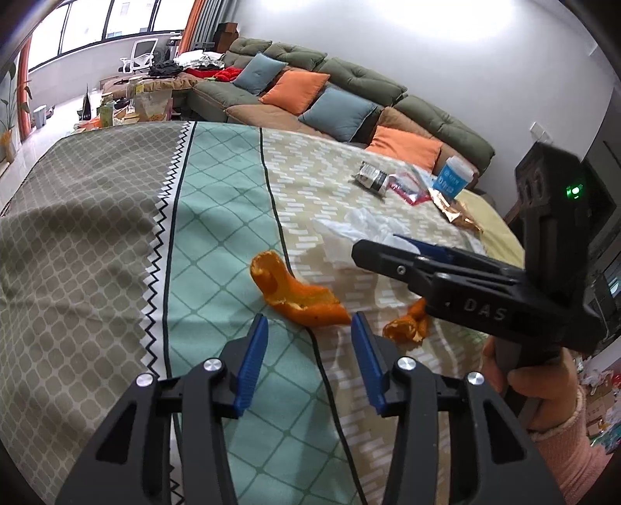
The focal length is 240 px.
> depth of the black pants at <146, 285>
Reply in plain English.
This photo doesn't show any black pants.
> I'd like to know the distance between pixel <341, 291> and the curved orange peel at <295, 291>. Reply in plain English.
The distance separating pixel <341, 291> and the curved orange peel at <295, 291> is roughly 0.040 m.
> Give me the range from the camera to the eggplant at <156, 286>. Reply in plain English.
I can't find the eggplant in this picture.
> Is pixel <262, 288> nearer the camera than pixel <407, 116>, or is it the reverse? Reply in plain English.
Of pixel <262, 288> and pixel <407, 116>, nearest the camera position is pixel <262, 288>.
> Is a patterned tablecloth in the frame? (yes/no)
Yes.
